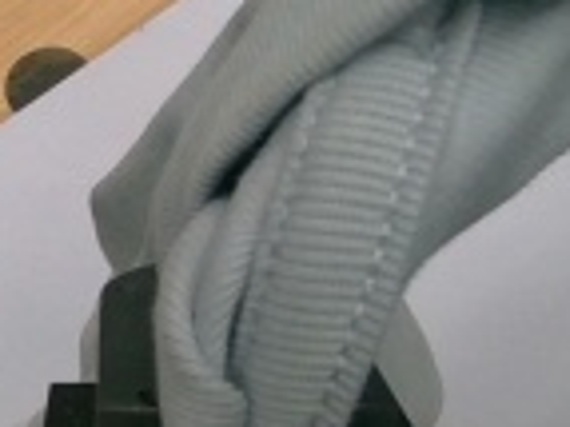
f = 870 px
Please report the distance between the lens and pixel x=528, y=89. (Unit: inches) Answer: ~2.9 in.
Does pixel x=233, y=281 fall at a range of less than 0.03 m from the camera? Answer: No.
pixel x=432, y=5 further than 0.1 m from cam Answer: No.
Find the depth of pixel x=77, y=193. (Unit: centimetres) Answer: ~41.7 cm.
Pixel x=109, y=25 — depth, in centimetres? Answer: ~48.3 cm.
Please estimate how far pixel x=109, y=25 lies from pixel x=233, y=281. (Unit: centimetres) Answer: ~43.4 cm.
